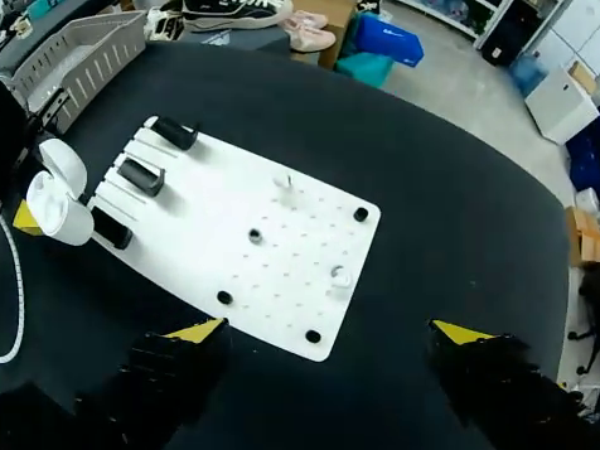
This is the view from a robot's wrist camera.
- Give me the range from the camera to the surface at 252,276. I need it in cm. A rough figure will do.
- Roughly 23 cm.
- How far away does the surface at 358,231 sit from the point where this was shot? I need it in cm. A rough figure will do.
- Around 25 cm.
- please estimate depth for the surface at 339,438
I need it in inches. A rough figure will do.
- I'd say 7 in.
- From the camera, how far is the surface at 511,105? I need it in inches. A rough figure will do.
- The depth is 63 in.
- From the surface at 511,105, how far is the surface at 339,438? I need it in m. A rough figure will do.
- Straight line: 2.60 m.
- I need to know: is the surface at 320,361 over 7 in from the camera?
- yep
